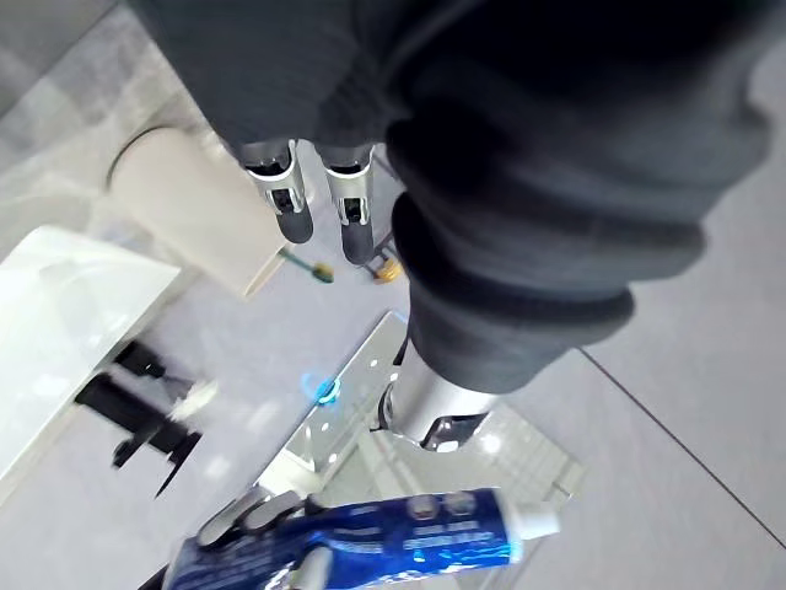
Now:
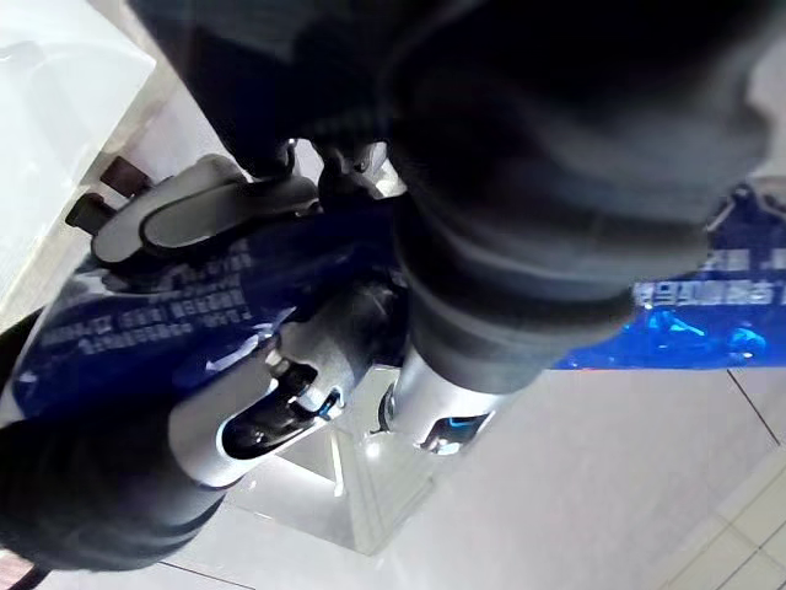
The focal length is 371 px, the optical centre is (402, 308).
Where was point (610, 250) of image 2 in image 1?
on the gripper
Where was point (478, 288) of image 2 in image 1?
on the gripper
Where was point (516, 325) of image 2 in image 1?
on the gripper
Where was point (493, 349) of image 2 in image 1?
on the gripper
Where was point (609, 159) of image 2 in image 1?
on the gripper
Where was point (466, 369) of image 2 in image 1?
on the gripper
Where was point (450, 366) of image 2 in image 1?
on the gripper
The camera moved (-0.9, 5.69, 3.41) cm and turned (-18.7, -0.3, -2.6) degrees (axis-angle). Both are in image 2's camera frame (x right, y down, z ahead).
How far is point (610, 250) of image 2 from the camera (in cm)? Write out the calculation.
In image 1: it moves with the camera, so can't triangulate
Estimated depth ≈ 5.8 cm
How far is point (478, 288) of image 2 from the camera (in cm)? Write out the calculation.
In image 1: it moves with the camera, so can't triangulate
Estimated depth ≈ 7.2 cm
